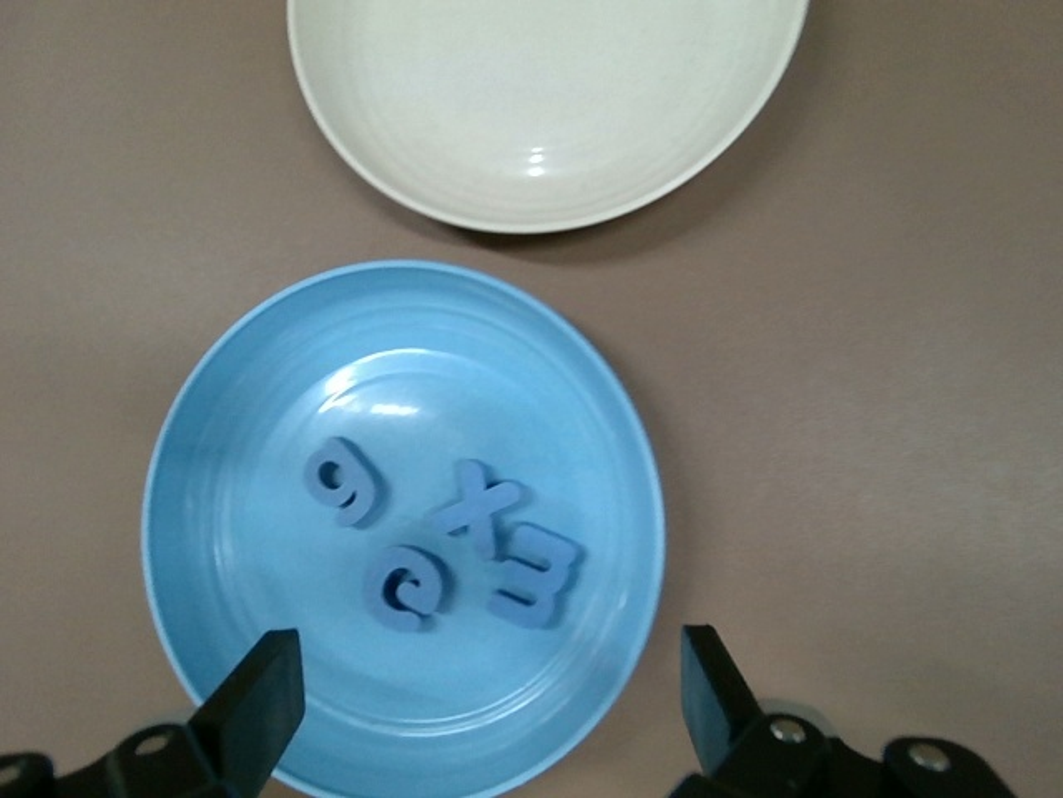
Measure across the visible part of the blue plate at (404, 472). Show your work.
Actual size ≈ 19.5 cm
Opposite edges: (145, 529), (663, 529)
Apparent size = 663 - 145 = 518 px
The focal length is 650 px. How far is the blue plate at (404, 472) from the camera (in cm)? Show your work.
Distance from the camera = focal length · actual size / apparent size = 650 · 19.5 / 518 = 24.5 cm
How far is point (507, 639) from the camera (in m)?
0.243
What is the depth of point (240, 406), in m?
0.257
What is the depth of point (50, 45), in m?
0.301
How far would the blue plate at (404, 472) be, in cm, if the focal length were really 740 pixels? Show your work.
Distance from the camera = focal length · actual size / apparent size = 740 · 19.5 / 518 = 27.9 cm
